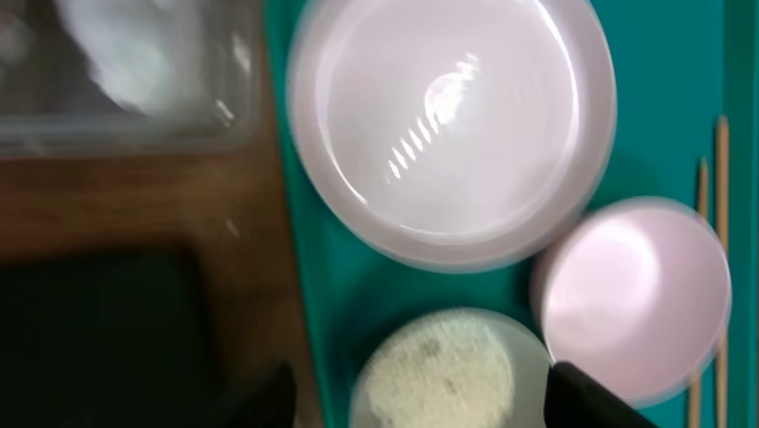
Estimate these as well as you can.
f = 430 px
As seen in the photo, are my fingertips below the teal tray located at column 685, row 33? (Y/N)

Y

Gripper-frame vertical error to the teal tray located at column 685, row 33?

Up by 0.063 meters

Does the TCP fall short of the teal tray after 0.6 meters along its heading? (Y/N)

N

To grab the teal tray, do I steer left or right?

Right

